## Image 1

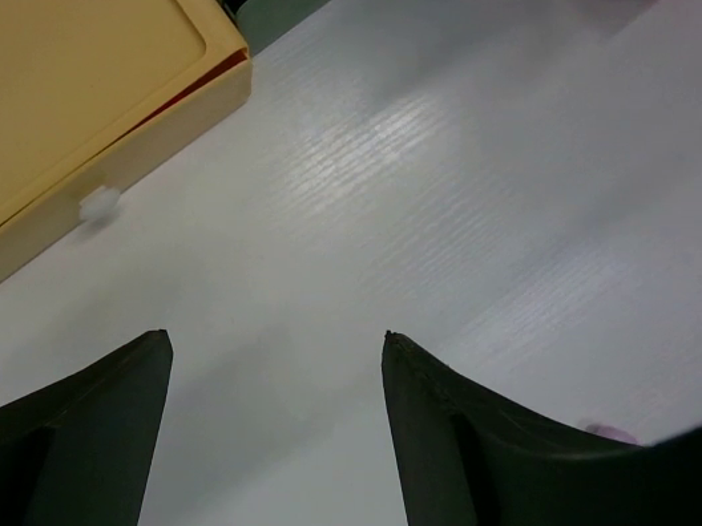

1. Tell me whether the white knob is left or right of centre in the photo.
Left
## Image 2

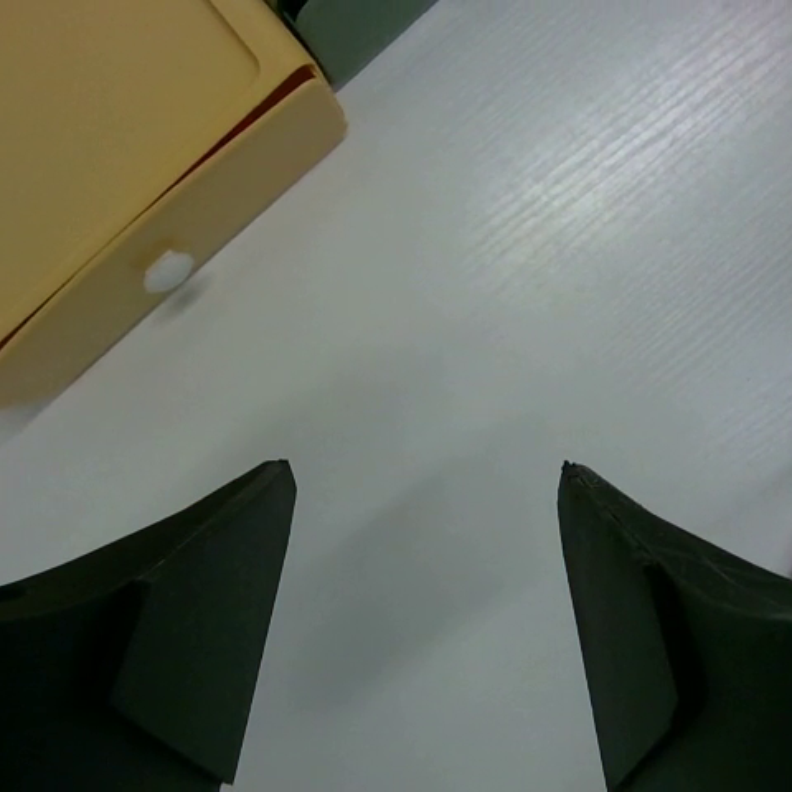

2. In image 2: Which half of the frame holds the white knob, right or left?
Left
